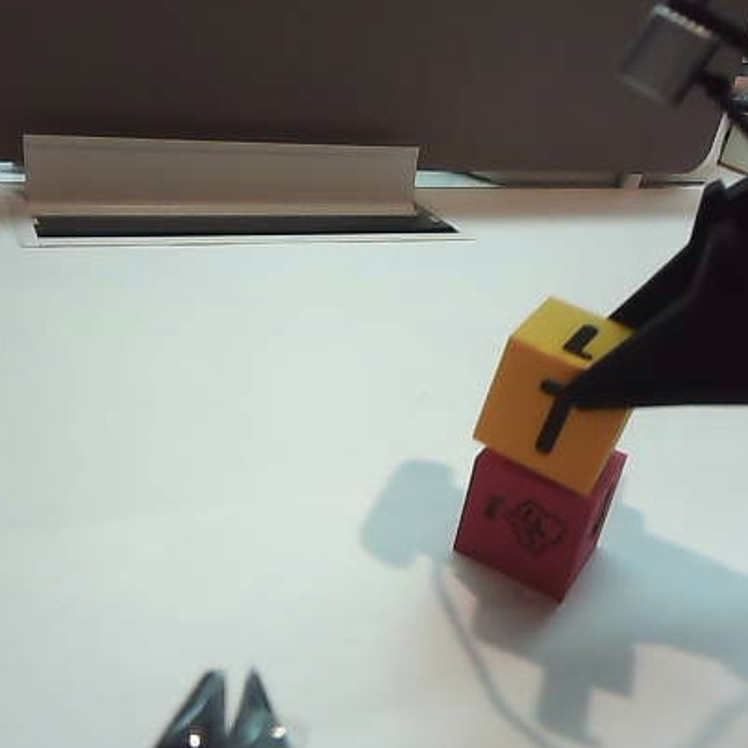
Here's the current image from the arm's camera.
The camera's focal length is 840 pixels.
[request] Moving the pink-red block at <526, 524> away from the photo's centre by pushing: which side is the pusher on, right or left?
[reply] left
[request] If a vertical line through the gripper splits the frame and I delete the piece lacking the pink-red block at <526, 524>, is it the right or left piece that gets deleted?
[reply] left
